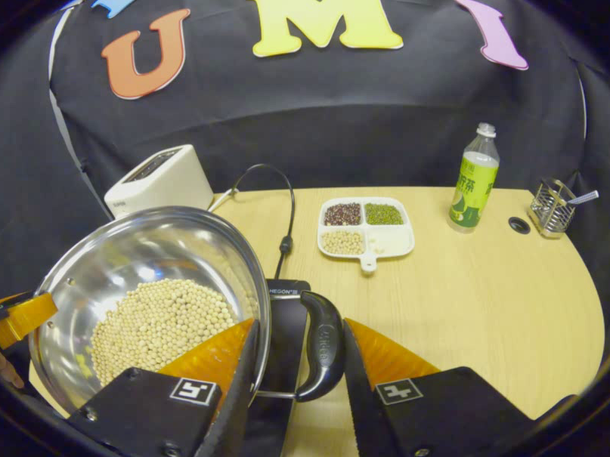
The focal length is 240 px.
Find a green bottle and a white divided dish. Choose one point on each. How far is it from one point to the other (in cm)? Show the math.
Green bottle: at (480, 157), depth: about 27.2 cm
White divided dish: at (386, 239), depth: about 37.4 cm
Gap across the image: about 19.4 cm
Depth gap = 37.4 - 27.2 = 10.2 cm
Straight-line distance = sqrt(gap across the image^2 + depth gap^2) = sqrt(19.4^2 + 10.2^2) = 21.9 cm
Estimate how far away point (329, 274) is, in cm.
35.2
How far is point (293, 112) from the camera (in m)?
0.528
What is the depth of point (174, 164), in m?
0.387
